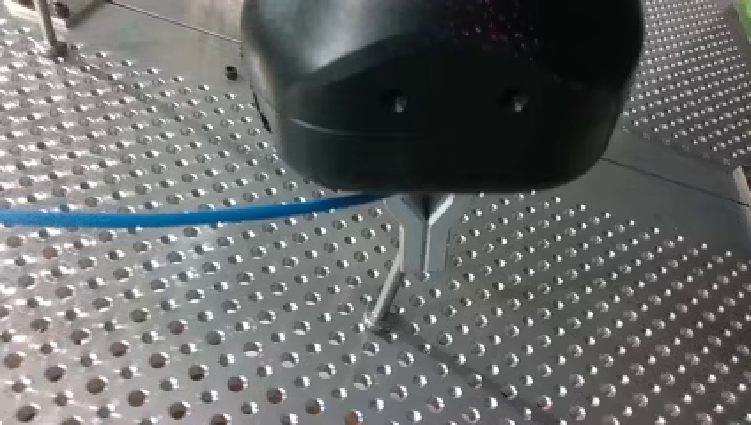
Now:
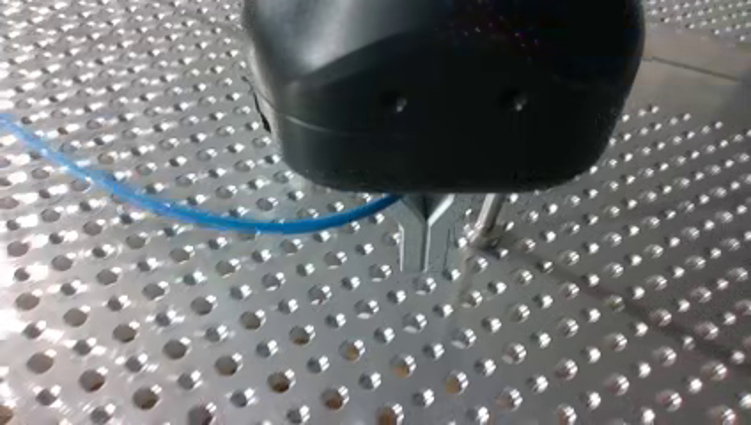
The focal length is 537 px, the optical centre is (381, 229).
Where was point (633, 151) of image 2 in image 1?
[509, 235]
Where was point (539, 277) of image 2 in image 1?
[421, 357]
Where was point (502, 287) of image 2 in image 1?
[391, 369]
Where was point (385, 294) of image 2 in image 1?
[295, 380]
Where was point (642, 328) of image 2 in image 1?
[496, 401]
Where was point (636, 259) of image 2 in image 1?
[499, 338]
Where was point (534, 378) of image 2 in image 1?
out of view
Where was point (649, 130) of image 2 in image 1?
[524, 213]
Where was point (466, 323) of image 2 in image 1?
[360, 403]
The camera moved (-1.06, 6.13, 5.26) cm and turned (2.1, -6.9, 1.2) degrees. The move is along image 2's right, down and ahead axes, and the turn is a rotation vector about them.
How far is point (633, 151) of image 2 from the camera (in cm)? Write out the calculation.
In image 1: (509, 235)
Lens distortion: small
Corrected for the turn = (509, 235) rotated by (-2.1, 6.9, -1.2) degrees = (580, 252)
Shift in y = 252 - 151 = 101 px
Pixels from centre = 252 - 229 = 23 px
Depth = (focal length × move down - pixels from centre × move ahead) / shift = (537 × 6.13 - 23 × 5.26) / 101 = (3291.81 - 120.98) / 101 = 3170.83 / 101 = 31.4 cm
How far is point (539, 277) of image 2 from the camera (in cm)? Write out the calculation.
In image 1: (421, 357)
Lens distortion: small
Corrected for the turn = (421, 357) rotated by (-2.1, 6.9, -1.2) degrees = (491, 379)
Shift in y = 379 - 277 = 102 px
Pixels from centre = 379 - 229 = 150 px
Depth = (focal length × move down - pixels from centre × move ahead) / shift = (537 × 6.13 - 150 × 5.26) / 102 = (3291.81 - 789) / 102 = 2502.81 / 102 = 24.5 cm
